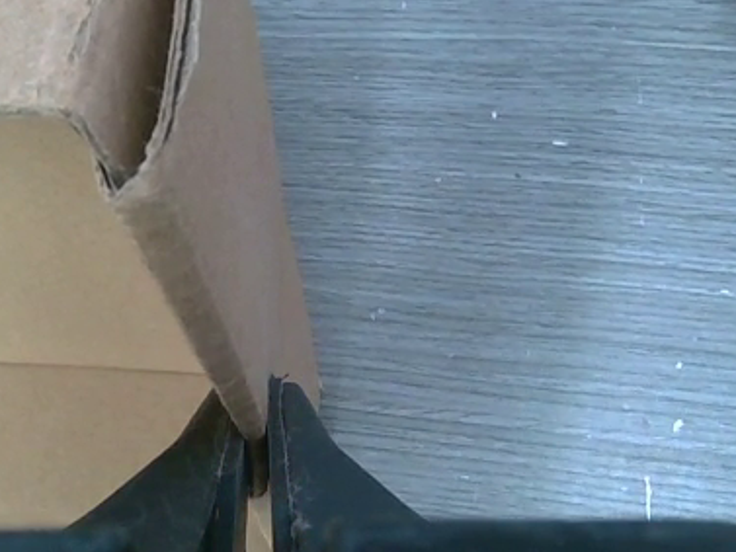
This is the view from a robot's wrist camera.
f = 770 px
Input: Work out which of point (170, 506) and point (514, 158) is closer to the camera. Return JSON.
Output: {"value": "point (170, 506)"}
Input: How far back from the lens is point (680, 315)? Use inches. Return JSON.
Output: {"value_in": 9.4}
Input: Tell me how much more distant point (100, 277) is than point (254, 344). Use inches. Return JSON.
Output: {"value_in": 3.3}
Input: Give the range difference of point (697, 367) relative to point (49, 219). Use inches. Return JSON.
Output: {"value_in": 2.4}
